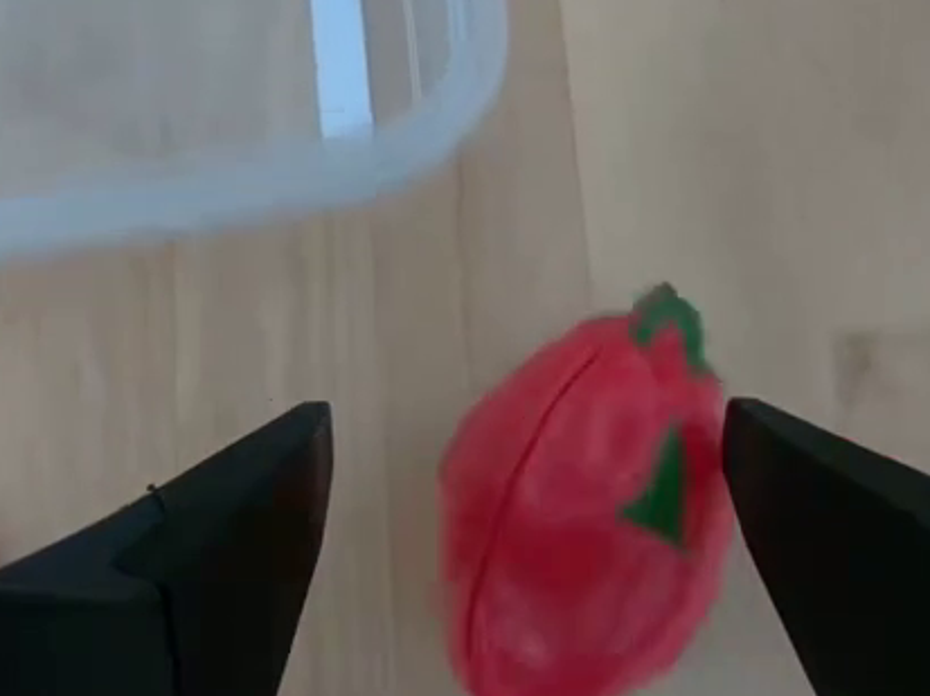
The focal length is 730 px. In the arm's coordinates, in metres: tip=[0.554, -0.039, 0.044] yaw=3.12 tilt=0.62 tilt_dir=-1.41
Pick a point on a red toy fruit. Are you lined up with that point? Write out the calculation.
Red toy fruit: at (584, 503)
Where the gripper would land, going straight down: (527, 436)
Error right in the picture ≈ 0.008 m
Error up in the picture ≈ -0.011 m
Picture right, in the arm's axes = (cos(yaw), sin(yaw)) = (cos(3.12), sin(3.12)) = (-1.000, 0.022)
Picture up, in the arm's axes = (-sin(yaw), cos(yaw)) = (-0.022, -1.000)
Move = error right × picture right + error up × picture up = 0.008 × (-1.000, 0.022) + (-0.011) × (-0.022, -1.000) = (-0.008, 0.011) m
New position = tip + move = (0.554, -0.039) + (-0.008, 0.011) = (0.546, -0.028) m
Distance to move = √((-0.008)² + 0.011²) = 0.014 m
Lined up (within 0.02 m)? 0.014 < 0.02, so yes
